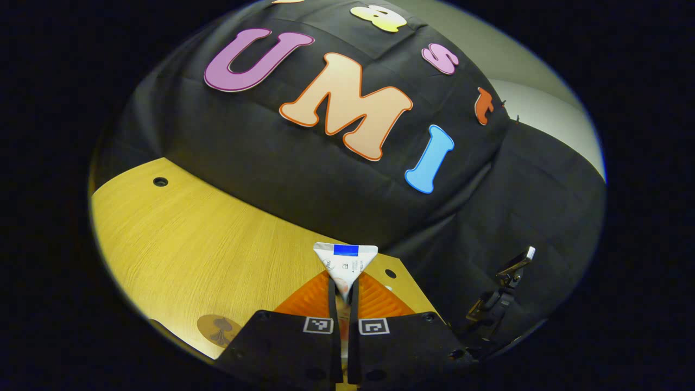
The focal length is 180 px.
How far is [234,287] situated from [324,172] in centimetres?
41.9

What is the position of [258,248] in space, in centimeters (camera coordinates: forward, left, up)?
(36.8, 22.0, -13.4)

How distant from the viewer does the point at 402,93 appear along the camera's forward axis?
441mm

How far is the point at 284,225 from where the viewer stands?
52.9cm

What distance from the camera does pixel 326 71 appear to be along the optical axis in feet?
1.184

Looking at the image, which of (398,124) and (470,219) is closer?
(398,124)

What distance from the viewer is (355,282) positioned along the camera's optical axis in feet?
0.361

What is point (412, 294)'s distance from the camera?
487mm

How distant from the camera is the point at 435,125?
1.708 ft

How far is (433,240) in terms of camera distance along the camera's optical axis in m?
0.770

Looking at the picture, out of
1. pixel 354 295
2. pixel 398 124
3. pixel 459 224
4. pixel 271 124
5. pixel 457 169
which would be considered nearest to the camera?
pixel 354 295

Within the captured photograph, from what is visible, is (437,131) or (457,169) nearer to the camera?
(437,131)

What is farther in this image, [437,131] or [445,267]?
[445,267]

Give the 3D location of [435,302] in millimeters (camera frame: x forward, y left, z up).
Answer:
(690, -464, -620)

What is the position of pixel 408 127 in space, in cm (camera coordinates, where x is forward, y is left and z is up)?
(50.2, -19.8, 27.1)

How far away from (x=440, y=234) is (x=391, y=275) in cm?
35.9

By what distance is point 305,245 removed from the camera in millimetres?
501

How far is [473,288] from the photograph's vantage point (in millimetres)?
576

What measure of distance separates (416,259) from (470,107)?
878 mm

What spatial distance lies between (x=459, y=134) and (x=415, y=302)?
73.1cm

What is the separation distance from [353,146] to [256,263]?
1.432 feet

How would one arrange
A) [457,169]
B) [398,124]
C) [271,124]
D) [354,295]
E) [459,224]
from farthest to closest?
[459,224] > [457,169] > [398,124] > [271,124] > [354,295]

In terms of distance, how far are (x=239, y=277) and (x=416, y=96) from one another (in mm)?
743
